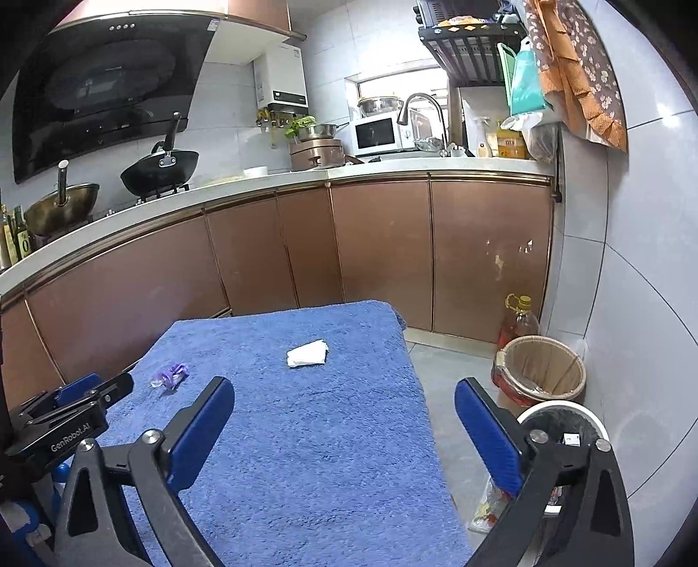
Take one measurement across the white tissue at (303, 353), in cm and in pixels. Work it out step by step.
Real size ~ 6.9 cm
Edges: (287, 356), (328, 350)
Size in pixels = sqrt((328 - 287)**2 + (356 - 350)**2) = 41 px
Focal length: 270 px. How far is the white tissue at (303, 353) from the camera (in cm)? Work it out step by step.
Depth = focal length * real size / size in pixels = 270 * 6.9 / 41 = 45.4 cm
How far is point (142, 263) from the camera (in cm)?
53.7
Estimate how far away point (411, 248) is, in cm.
101.4
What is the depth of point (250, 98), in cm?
118.5
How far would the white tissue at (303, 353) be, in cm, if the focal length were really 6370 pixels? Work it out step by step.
Depth = focal length * real size / size in pixels = 6370 * 6.9 / 41 = 1072.0 cm
